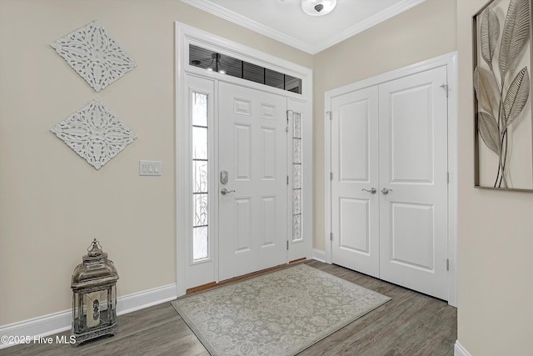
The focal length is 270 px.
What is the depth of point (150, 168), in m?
2.248
